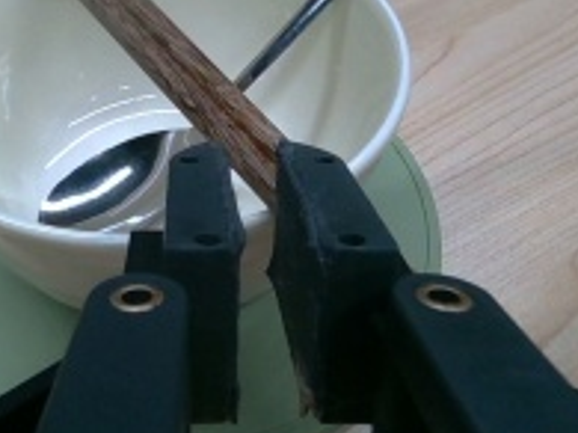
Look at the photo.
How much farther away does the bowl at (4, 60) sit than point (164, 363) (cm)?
12.4 centimetres
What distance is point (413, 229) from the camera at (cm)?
20.3 centimetres
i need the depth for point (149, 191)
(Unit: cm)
17.6 centimetres
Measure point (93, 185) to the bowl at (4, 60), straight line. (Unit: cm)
4.5 centimetres
